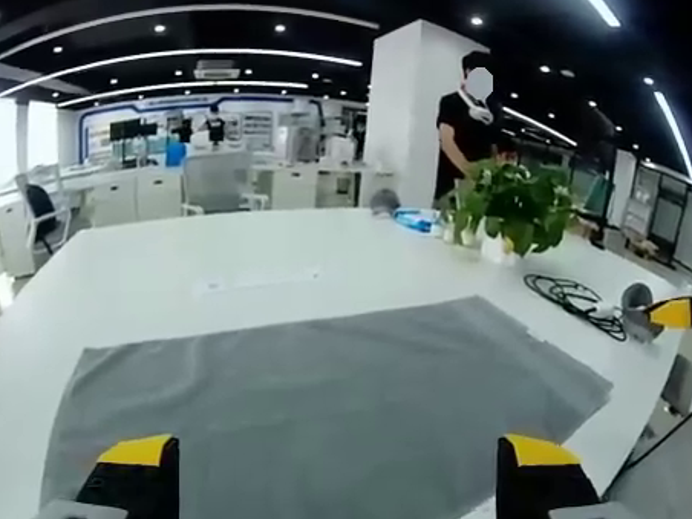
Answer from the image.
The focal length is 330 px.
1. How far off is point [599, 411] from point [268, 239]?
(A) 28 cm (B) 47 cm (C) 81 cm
C
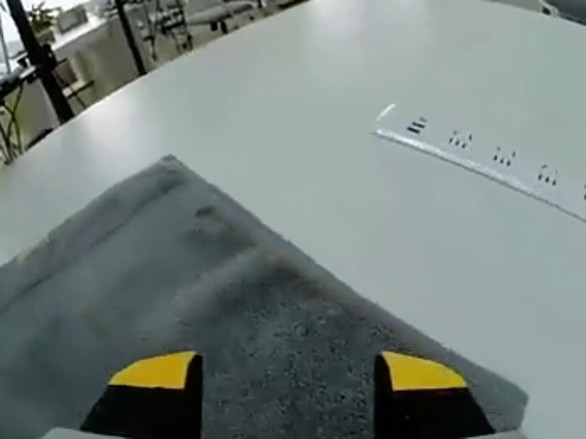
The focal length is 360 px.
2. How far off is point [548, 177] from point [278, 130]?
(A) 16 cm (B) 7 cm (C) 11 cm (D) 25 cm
D
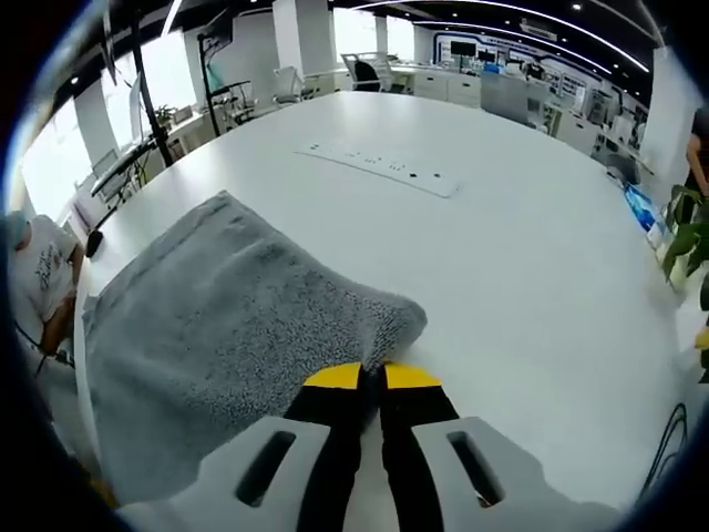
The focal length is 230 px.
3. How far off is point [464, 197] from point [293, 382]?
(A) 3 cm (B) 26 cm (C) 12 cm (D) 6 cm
B
